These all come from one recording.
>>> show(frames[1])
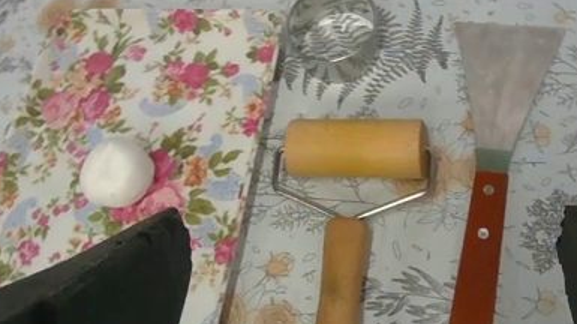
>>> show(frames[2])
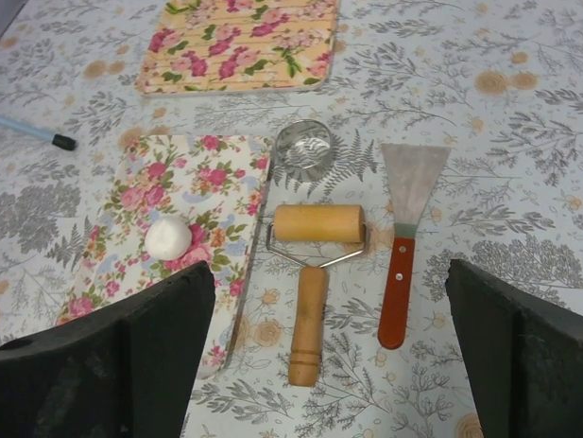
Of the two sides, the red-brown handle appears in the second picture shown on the right.
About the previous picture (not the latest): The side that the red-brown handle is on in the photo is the right.
